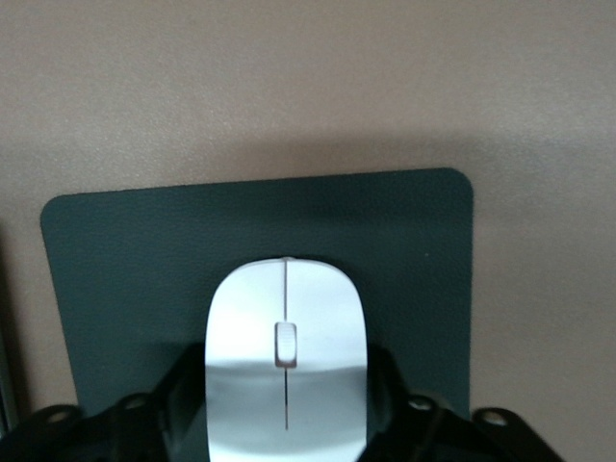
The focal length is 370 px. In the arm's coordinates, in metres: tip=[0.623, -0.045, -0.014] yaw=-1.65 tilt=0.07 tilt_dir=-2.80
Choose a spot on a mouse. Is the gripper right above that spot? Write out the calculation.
Mouse: at (286, 327)
Where the gripper would land: (287, 376)
Offset right in the picture ≈ 0.001 m
Offset up in the picture ≈ 0.033 m
Picture right, in the arm's axes = (cos(yaw), sin(yaw)) = (cos(-1.65), sin(-1.65)) = (-0.079, -0.997)
Picture up, in the arm's axes = (-sin(yaw), cos(yaw)) = (0.997, -0.079)
Move = offset right × picture right + offset up × picture up = 0.001 × (-0.079, -0.997) + 0.033 × (0.997, -0.079) = (0.033, -0.004) m
New position = tip + move = (0.623, -0.045) + (0.033, -0.004) = (0.656, -0.049) m
Length of the move = √(0.033² + (-0.004)²) = 0.033 m
Lined up (within 0.02 m)? 0.033 ≥ 0.02, so no
